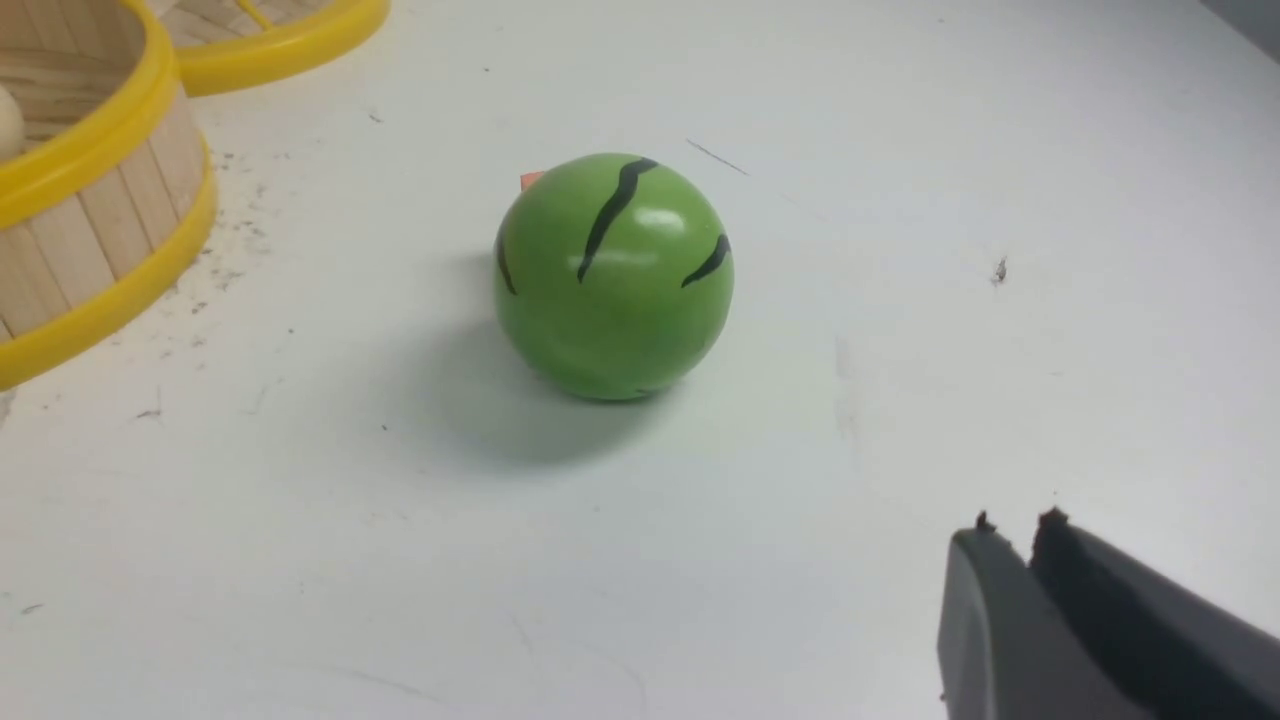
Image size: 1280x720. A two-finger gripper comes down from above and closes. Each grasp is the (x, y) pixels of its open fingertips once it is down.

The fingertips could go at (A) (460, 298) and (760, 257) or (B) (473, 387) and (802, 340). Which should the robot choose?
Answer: A

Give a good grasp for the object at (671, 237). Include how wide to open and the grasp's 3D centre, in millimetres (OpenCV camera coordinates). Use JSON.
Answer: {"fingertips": [[457, 280], [766, 275]], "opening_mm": 90, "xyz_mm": [-13, -29, 265]}

